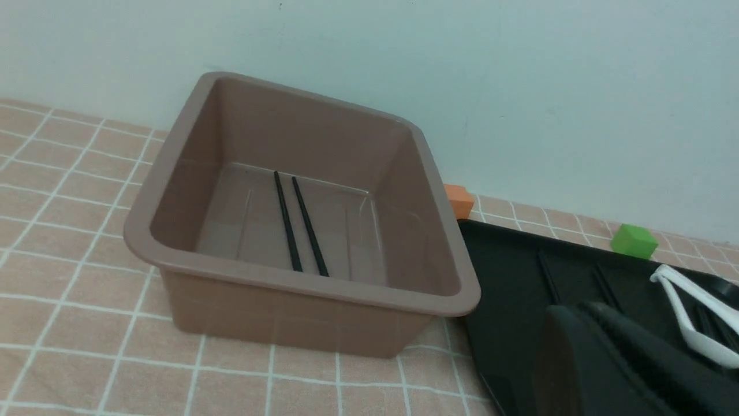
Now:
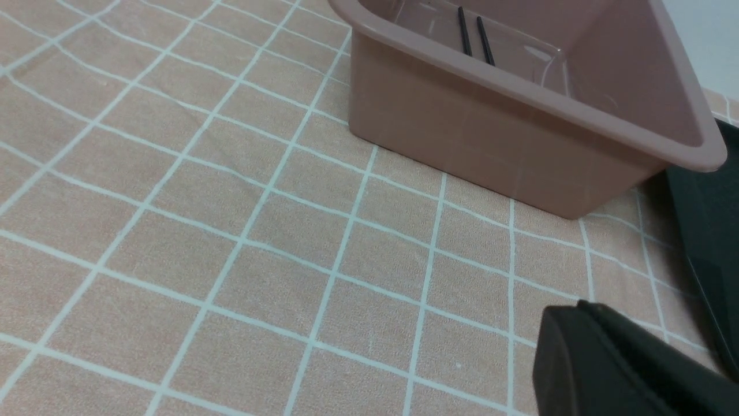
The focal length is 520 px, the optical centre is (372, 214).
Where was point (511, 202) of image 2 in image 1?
[336, 356]
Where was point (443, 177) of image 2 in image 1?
[271, 349]
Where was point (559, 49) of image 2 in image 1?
[367, 192]
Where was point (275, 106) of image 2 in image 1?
[99, 321]
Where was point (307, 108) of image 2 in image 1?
[132, 314]
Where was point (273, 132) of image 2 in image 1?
[99, 350]
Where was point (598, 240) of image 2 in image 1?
[413, 372]
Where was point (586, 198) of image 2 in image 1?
[393, 342]
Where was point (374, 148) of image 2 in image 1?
[202, 338]
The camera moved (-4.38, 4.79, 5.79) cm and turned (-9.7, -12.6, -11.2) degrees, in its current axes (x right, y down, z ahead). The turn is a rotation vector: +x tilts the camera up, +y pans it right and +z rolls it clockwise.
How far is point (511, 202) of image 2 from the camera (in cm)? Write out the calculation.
In image 1: (336, 356)
Lens distortion: small
With the camera's turn undone = (336, 356) rotated by (9.7, 12.6, 11.2) degrees = (432, 267)
Shift in x = 432 − 511 = -79 px
Pixels from centre = 432 − 372 = 60 px
Depth = (focal length × move right − pixels from centre × move ahead) / shift = (520 × (-4.38) − 60 × 5.79) / (-79) = (-2277.6 − 347.4) / (-79) = -2625 / (-79) = 33.2 cm
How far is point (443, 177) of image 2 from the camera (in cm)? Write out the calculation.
In image 1: (271, 349)
Lens distortion: small
With the camera's turn undone = (271, 349) rotated by (9.7, 12.6, 11.2) degrees = (373, 246)
Shift in x = 373 − 443 = -70 px
Pixels from centre = 373 − 372 = 1 px
Depth = (focal length × move right − pixels from centre × move ahead) / shift = (520 × (-4.38) − 1 × 5.79) / (-70) = (-2277.6 − 5.79) / (-70) = -2283.39 / (-70) = 32.6 cm
